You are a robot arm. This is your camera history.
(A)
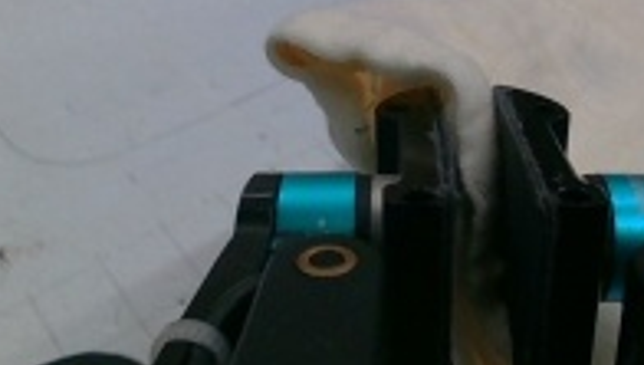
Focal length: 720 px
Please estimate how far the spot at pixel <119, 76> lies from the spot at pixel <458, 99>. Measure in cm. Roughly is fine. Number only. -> 18
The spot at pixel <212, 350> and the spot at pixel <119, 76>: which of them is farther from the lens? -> spot at pixel <119, 76>
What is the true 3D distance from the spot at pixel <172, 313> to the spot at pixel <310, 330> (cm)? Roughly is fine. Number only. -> 15
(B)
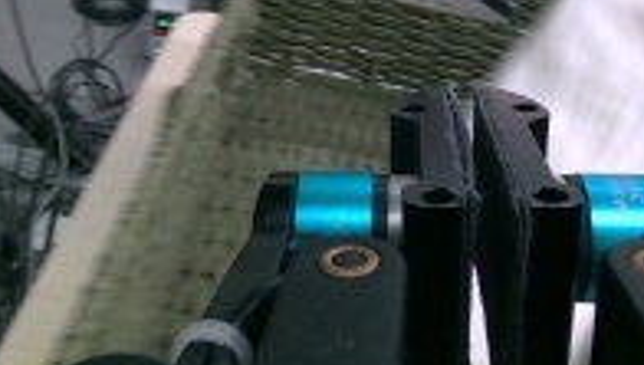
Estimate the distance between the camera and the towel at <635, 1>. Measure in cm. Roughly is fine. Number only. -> 29
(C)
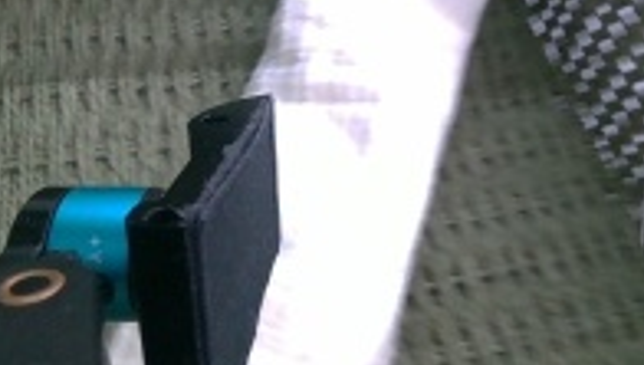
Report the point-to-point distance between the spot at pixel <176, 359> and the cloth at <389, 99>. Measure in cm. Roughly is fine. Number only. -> 18
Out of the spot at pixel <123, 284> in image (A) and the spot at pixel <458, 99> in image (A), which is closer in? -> spot at pixel <458, 99> in image (A)
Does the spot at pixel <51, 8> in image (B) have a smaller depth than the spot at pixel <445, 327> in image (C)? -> nope
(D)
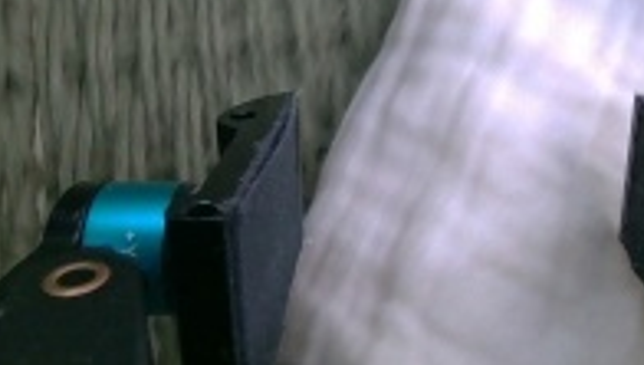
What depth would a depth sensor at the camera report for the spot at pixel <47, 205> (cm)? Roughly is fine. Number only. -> 14
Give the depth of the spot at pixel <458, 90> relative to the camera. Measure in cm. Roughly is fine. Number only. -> 13
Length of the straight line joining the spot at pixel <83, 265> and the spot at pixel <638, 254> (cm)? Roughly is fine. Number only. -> 7
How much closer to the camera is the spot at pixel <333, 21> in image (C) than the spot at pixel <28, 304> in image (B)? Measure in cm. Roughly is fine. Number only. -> 5
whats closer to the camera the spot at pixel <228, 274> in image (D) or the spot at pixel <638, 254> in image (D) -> spot at pixel <228, 274> in image (D)
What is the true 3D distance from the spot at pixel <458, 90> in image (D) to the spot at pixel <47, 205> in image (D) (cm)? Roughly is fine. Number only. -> 8
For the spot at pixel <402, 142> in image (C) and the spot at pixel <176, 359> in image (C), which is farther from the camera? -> spot at pixel <402, 142> in image (C)
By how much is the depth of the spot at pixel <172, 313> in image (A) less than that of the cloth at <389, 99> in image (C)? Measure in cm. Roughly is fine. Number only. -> 4
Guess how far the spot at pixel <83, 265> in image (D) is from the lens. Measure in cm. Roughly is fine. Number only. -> 7
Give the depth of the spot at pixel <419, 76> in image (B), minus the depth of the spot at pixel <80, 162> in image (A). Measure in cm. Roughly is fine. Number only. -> 24
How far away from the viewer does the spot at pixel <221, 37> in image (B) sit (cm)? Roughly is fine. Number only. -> 26
